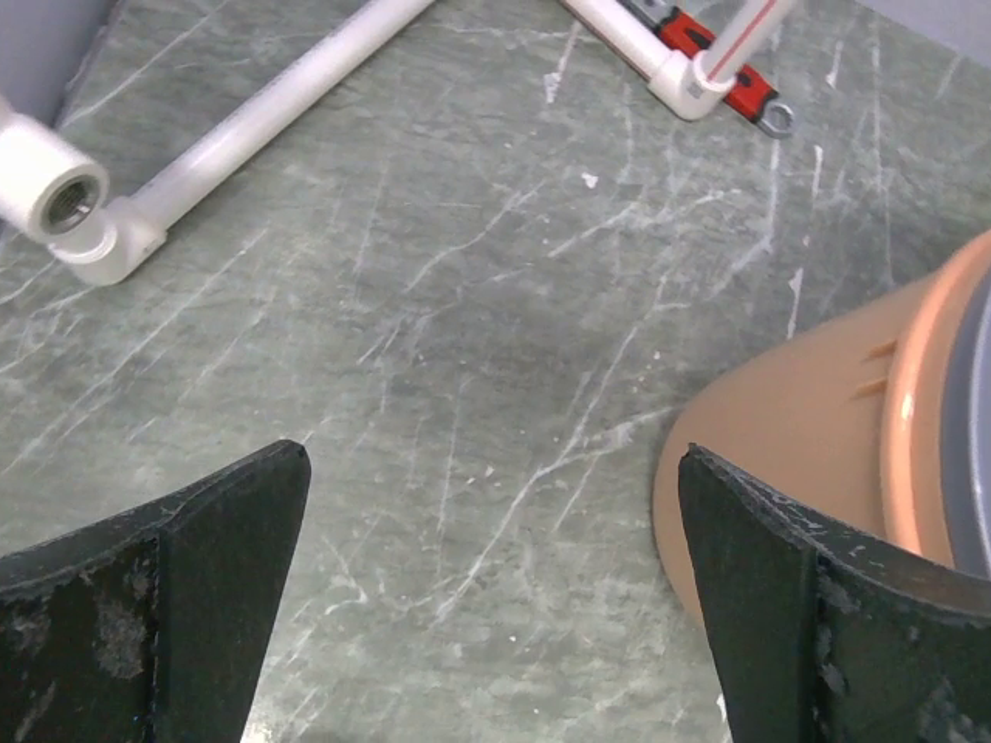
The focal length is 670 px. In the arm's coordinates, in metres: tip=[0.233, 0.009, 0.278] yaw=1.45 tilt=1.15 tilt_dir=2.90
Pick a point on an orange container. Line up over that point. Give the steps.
Orange container: at (821, 417)
Going straight down, the gripper lands at: (388, 507)
Error right in the image ≈ 0.156 m
Error up in the image ≈ 0.032 m
Image right, in the arm's axes = (cos(yaw), sin(yaw)) = (cos(1.45), sin(1.45)) = (0.121, 0.993)
Image up, in the arm's axes = (-sin(yaw), cos(yaw)) = (-0.993, 0.121)
Move = error right · image right + error up · image up = 0.156 · (0.121, 0.993) + 0.032 · (-0.993, 0.121) = (-0.013, 0.159) m
Goal = tip + move = (0.233, 0.009) + (-0.013, 0.159) = (0.220, 0.168) m
Distance to move = √((-0.013)² + 0.159²) = 0.160 m
Already lined up (within 0.02 m)? 0.160 ≥ 0.02, so no
